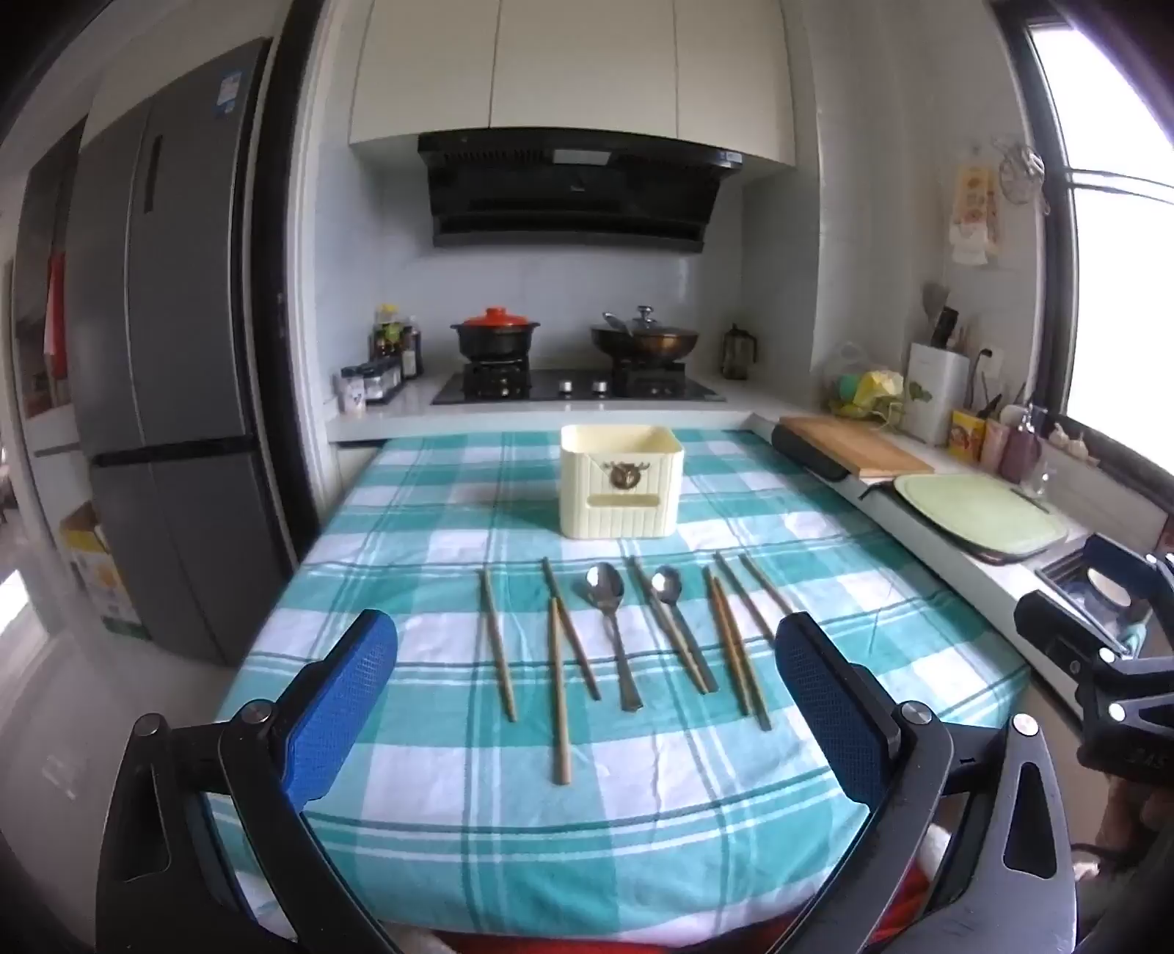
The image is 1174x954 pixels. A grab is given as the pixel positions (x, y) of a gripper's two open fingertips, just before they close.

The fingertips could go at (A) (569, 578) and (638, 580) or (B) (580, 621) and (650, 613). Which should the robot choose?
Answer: A

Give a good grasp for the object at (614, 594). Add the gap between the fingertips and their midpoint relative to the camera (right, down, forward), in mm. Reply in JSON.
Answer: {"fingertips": [[581, 594], [628, 586]], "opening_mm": 56, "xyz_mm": [25, 117, 502]}

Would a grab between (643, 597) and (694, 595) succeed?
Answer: No

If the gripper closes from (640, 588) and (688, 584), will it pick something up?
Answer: Yes

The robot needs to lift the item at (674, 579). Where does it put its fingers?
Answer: [[642, 583], [690, 589]]

